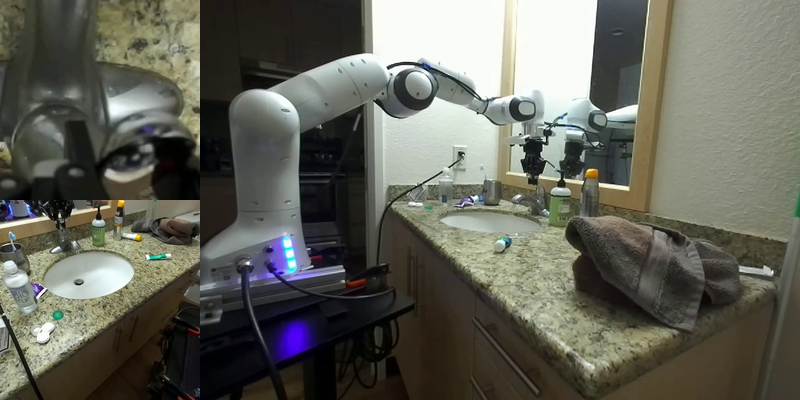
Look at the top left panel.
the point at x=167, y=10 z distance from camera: 26.9cm.
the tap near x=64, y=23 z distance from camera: 20.0cm.
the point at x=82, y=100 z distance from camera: 22.1cm.
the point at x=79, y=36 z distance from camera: 20.5cm.
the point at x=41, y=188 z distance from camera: 12.7cm.
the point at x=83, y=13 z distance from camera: 20.0cm.
